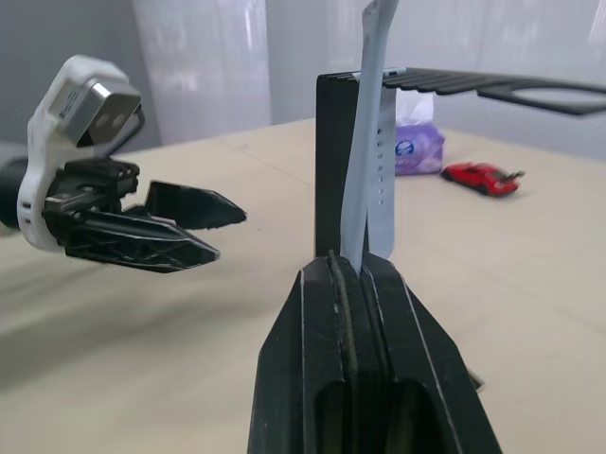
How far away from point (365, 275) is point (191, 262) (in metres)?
0.165

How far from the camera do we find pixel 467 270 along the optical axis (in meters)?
0.327

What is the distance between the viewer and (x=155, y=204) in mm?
285

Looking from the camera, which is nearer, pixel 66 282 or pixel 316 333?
pixel 316 333

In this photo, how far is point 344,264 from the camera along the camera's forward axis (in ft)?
0.259

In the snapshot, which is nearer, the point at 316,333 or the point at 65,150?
the point at 316,333

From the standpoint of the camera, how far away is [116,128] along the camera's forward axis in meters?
0.235

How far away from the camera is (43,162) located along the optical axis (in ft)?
0.710

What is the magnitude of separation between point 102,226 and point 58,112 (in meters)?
0.069

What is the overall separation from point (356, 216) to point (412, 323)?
27 millimetres

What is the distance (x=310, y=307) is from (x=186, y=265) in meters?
0.169

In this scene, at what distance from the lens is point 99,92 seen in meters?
0.204

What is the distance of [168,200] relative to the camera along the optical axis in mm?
283

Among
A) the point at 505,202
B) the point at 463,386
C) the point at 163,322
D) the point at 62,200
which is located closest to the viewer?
the point at 463,386

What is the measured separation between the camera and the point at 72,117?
0.210m

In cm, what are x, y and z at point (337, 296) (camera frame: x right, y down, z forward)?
(0.7, 1.4, 7.2)

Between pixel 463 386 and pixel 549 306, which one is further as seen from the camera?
pixel 549 306

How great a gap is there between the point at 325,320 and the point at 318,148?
178 millimetres

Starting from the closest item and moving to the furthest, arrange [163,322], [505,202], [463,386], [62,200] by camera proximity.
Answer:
[463,386], [62,200], [163,322], [505,202]

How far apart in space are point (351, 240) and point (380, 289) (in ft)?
0.051

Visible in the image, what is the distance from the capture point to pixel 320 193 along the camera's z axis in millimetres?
245

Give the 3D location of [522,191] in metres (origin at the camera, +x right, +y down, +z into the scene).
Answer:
(0.288, -0.041, 0.474)

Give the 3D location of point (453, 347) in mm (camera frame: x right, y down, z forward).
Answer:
(27, 22, 64)
